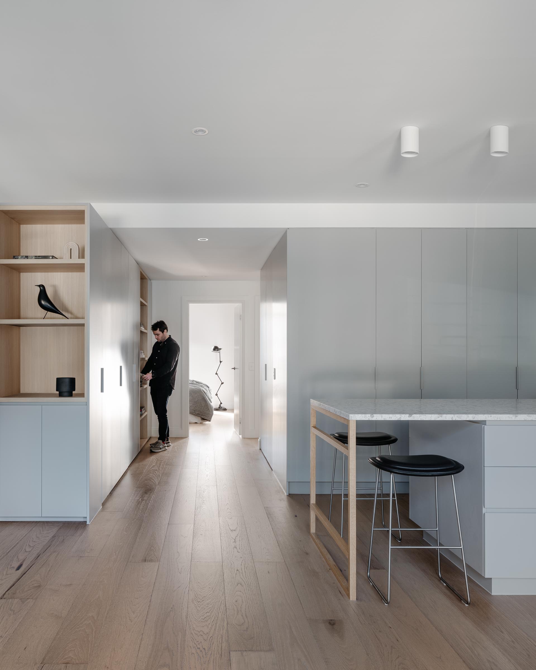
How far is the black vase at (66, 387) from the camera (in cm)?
364.5
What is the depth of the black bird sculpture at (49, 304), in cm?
371.7
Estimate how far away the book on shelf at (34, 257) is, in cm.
363.1
